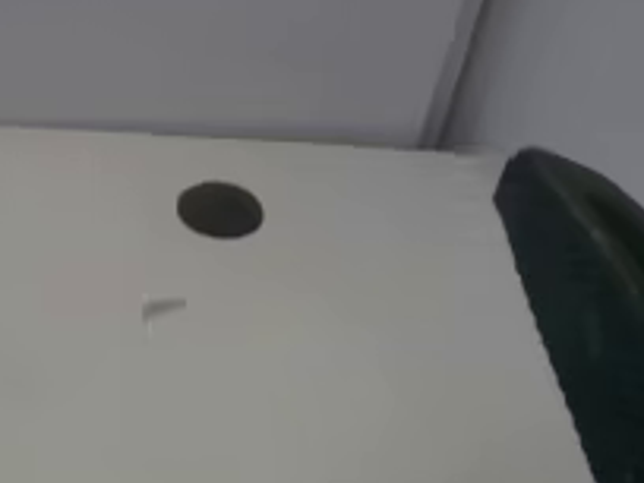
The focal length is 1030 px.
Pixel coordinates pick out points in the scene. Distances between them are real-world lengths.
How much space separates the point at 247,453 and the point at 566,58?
32.3 centimetres

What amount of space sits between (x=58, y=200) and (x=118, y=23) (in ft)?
0.424

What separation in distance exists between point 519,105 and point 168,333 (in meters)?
0.299

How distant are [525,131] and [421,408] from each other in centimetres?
22.8

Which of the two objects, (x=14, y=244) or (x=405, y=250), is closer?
(x=14, y=244)

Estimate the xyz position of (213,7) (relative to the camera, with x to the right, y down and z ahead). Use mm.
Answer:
(-74, -159, 700)

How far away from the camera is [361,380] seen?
622 millimetres

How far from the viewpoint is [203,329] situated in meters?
0.626

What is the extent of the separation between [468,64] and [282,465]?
35.3cm

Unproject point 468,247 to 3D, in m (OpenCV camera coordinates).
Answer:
(0.092, 0.004, 0.728)

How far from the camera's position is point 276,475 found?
0.560m

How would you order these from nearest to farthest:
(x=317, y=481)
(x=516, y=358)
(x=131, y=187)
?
(x=317, y=481) → (x=516, y=358) → (x=131, y=187)

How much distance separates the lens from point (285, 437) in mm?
579

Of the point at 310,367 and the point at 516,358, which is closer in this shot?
the point at 310,367

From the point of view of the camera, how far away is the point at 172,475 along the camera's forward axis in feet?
1.786

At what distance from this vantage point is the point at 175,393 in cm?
58.6

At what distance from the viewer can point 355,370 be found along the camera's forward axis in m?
0.628

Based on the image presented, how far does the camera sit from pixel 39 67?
707 millimetres

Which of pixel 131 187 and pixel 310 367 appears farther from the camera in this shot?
pixel 131 187

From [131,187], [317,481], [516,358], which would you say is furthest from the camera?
[131,187]

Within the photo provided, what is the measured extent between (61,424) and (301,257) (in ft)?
0.685

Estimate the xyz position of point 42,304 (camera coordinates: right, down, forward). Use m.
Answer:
(-0.169, 0.039, 0.614)

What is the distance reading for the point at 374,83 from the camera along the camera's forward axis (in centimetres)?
76.7
